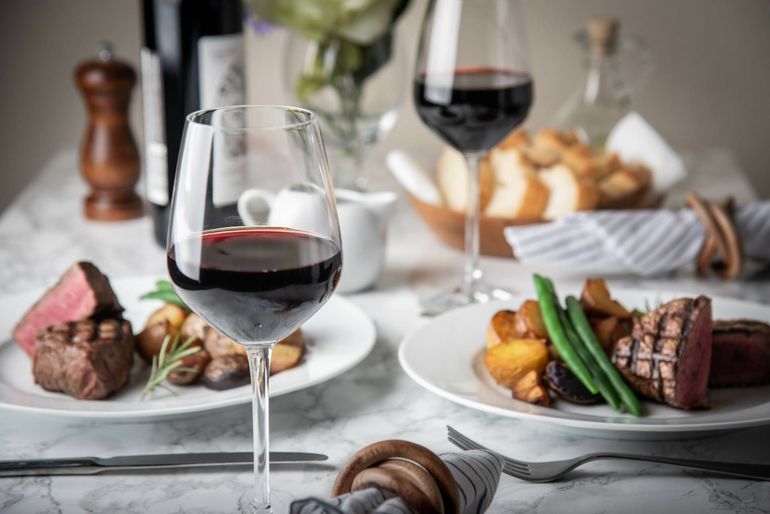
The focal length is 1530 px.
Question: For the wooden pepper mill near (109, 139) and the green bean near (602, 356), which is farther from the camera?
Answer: wooden pepper mill

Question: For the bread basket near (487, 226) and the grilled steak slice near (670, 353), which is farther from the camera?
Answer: bread basket

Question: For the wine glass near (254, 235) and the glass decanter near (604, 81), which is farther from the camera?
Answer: glass decanter

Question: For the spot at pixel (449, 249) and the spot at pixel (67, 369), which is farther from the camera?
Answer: spot at pixel (449, 249)

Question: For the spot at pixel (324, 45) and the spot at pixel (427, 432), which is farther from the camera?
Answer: spot at pixel (324, 45)

